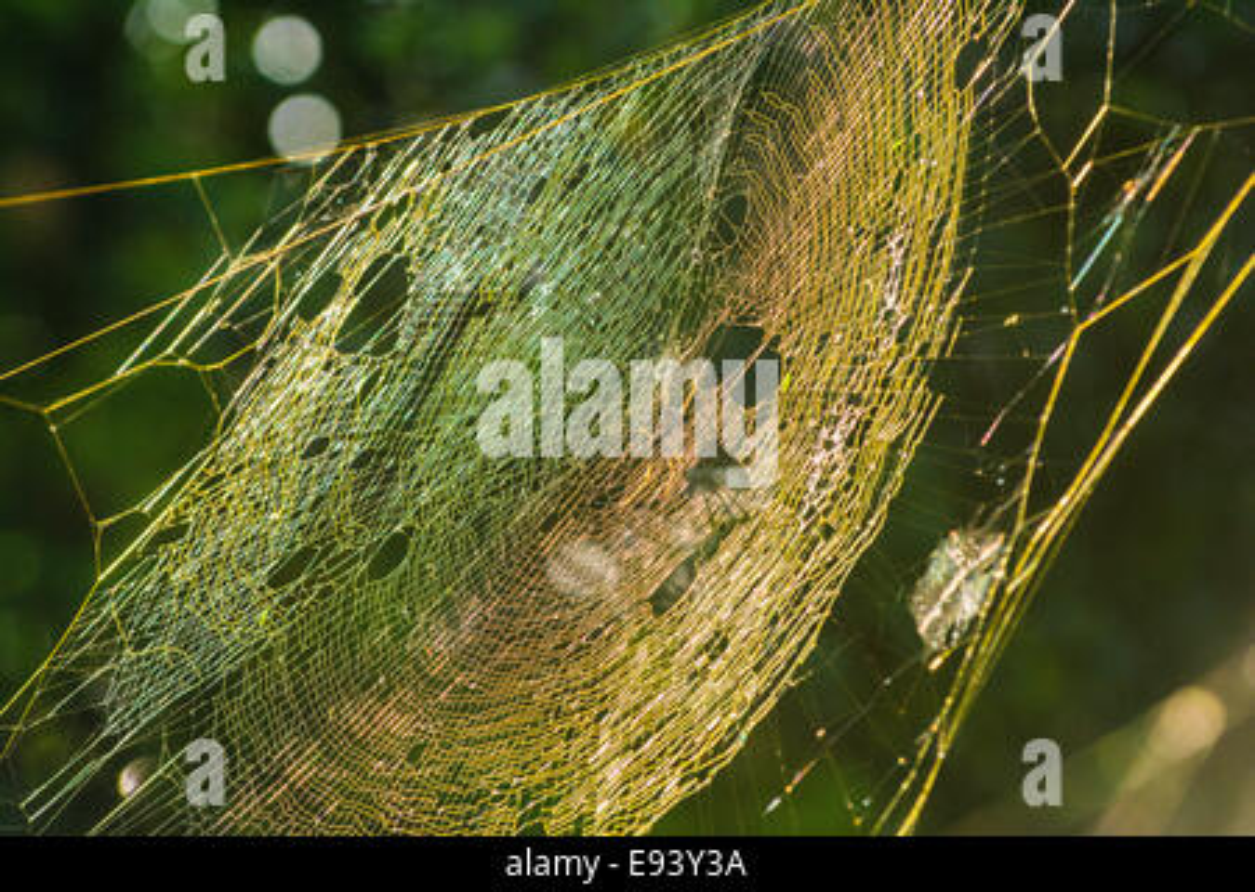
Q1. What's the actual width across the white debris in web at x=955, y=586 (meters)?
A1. 0.021 meters.

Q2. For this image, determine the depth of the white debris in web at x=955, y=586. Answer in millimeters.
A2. 571 millimeters.

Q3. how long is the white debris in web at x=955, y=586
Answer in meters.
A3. 0.042 meters.

